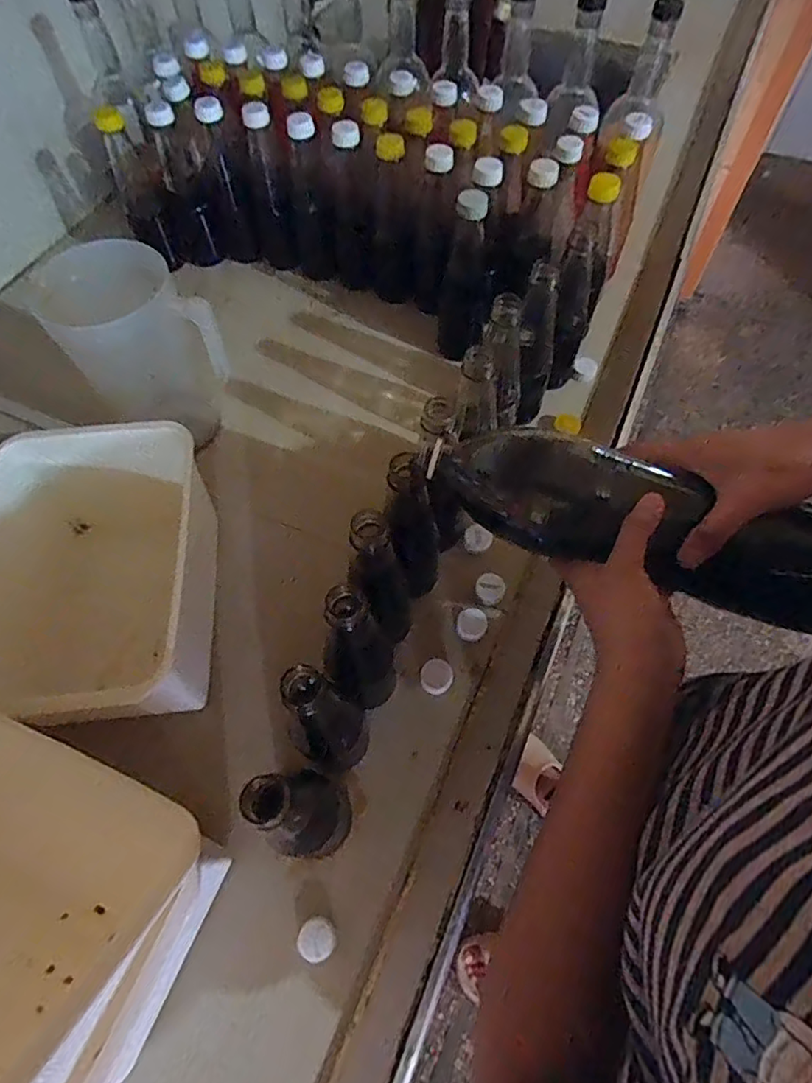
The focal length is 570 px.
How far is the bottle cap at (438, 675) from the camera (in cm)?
55.9
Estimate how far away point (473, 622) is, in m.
0.571
